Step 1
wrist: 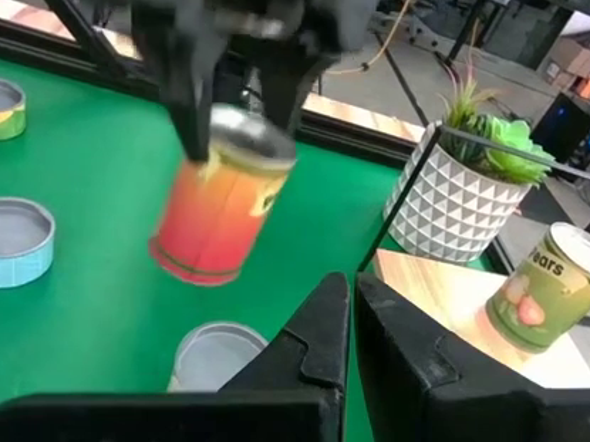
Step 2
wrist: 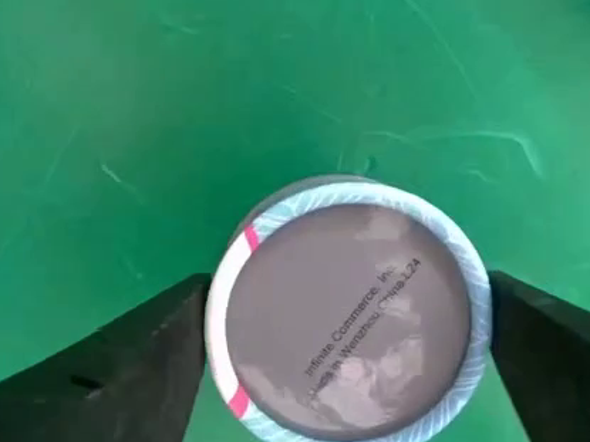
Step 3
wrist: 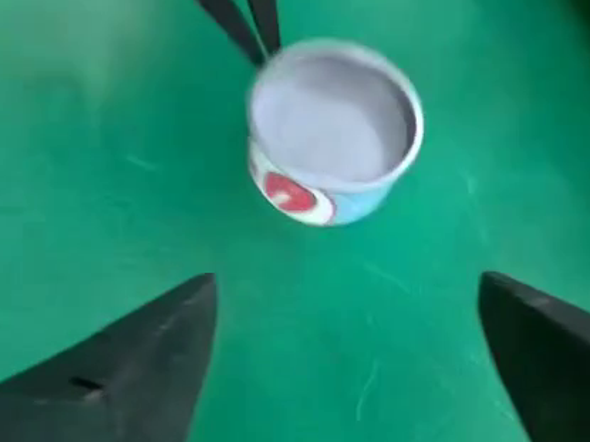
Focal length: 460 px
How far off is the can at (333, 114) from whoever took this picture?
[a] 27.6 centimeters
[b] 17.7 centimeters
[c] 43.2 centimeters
[b] 17.7 centimeters
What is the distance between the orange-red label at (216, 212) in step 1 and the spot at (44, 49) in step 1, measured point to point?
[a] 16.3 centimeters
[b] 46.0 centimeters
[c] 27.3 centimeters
[b] 46.0 centimeters
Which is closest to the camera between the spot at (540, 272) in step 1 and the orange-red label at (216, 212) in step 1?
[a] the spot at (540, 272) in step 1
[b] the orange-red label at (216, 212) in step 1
[b] the orange-red label at (216, 212) in step 1
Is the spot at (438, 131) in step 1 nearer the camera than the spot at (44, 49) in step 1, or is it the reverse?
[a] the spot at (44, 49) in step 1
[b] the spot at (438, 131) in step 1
[b] the spot at (438, 131) in step 1
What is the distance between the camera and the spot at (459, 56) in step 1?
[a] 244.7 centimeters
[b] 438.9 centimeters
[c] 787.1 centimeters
[b] 438.9 centimeters
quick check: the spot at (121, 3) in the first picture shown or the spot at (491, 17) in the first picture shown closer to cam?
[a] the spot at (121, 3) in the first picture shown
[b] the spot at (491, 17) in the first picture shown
[a] the spot at (121, 3) in the first picture shown
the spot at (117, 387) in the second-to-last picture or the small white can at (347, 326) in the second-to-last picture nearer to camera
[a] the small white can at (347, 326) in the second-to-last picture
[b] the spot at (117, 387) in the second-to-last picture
[b] the spot at (117, 387) in the second-to-last picture
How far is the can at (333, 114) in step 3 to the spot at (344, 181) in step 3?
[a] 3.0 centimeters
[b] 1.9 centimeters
[a] 3.0 centimeters
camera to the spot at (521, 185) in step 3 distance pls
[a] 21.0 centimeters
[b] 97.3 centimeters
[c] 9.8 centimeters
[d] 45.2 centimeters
[a] 21.0 centimeters
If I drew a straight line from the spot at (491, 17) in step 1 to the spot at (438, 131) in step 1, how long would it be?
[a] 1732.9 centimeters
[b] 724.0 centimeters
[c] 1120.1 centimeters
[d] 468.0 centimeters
[d] 468.0 centimeters
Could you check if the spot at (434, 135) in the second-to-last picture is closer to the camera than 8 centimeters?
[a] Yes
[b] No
[b] No
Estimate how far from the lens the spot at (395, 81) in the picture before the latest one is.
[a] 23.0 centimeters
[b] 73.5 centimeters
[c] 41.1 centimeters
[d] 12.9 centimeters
[d] 12.9 centimeters
